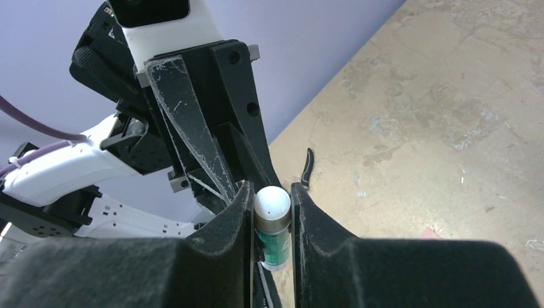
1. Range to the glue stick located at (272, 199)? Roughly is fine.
Close to 13cm.
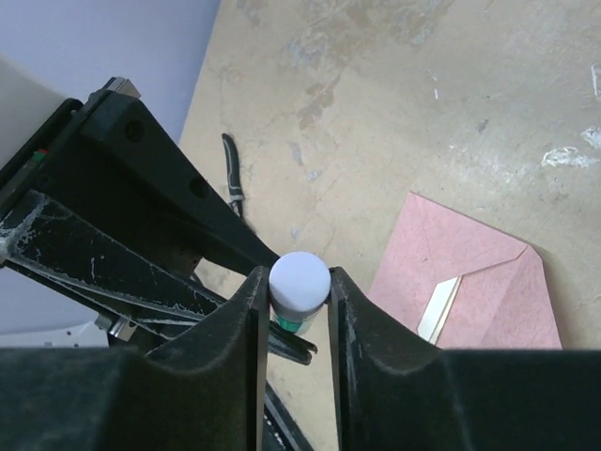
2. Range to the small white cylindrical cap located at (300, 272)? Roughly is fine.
Close to 13cm.
